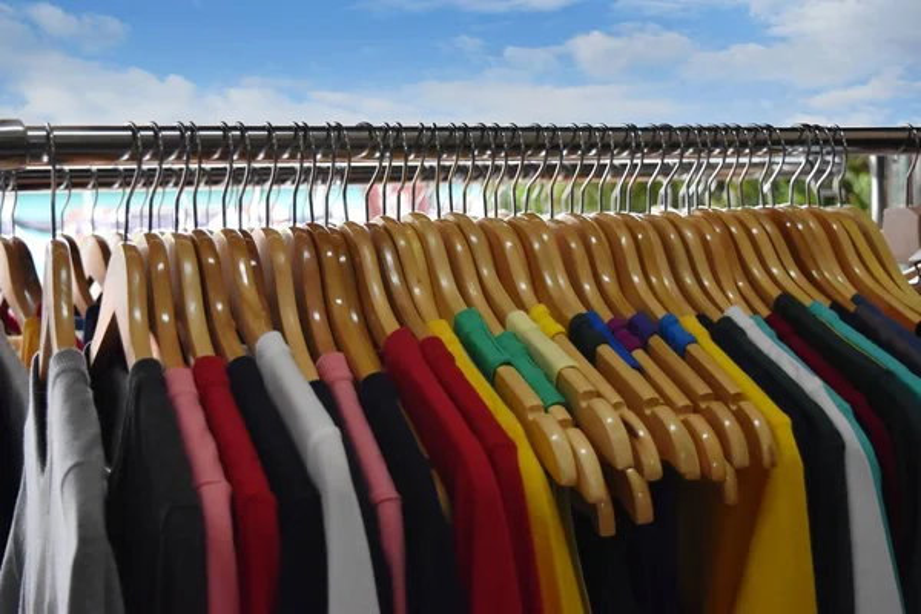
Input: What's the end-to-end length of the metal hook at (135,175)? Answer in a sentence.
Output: I make the metal hook at (135,175) about 0.09 meters.
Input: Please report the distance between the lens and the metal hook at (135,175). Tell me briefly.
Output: Estimated at 1.27 meters.
